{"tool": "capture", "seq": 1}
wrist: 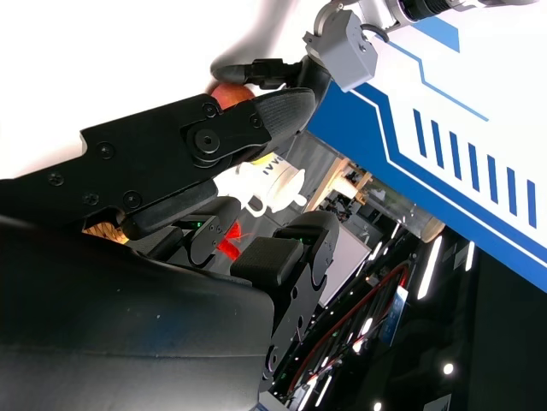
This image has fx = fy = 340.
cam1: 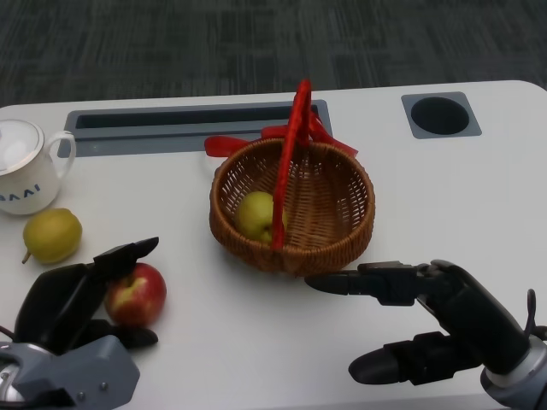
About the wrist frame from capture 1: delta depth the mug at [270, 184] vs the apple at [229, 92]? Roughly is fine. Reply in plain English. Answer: Depth difference is 6 inches.
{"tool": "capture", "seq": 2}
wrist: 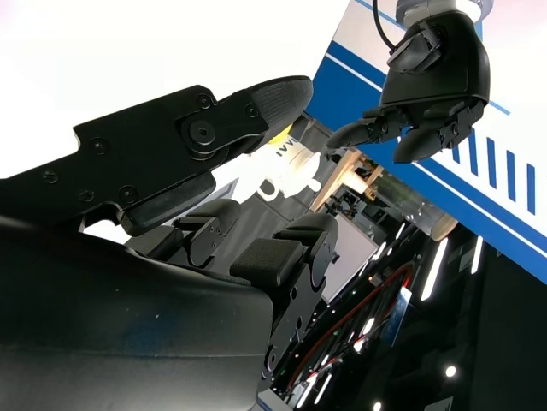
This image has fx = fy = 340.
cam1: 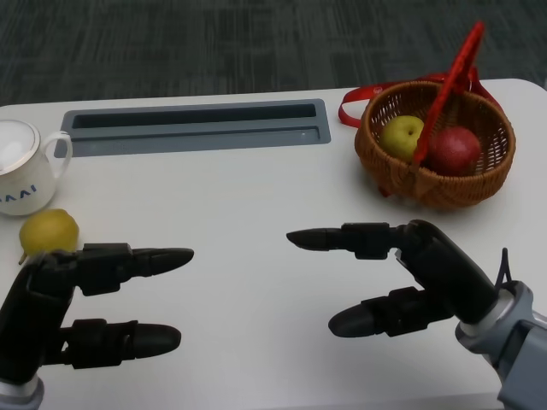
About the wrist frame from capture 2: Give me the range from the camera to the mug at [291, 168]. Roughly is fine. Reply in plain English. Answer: Estimated at 20 inches.
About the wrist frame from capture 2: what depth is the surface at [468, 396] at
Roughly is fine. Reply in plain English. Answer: That's 124 inches.
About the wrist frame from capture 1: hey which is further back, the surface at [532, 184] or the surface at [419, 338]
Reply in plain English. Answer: The surface at [419, 338] sits farther back.
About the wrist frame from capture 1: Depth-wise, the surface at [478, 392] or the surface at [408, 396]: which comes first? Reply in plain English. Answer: The surface at [478, 392], it seems.
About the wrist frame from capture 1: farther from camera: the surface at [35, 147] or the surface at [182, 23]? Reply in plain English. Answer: The surface at [182, 23] sits farther back.
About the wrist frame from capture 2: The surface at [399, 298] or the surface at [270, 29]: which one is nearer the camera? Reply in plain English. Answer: the surface at [270, 29]
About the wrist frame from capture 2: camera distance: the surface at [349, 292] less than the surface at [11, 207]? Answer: No
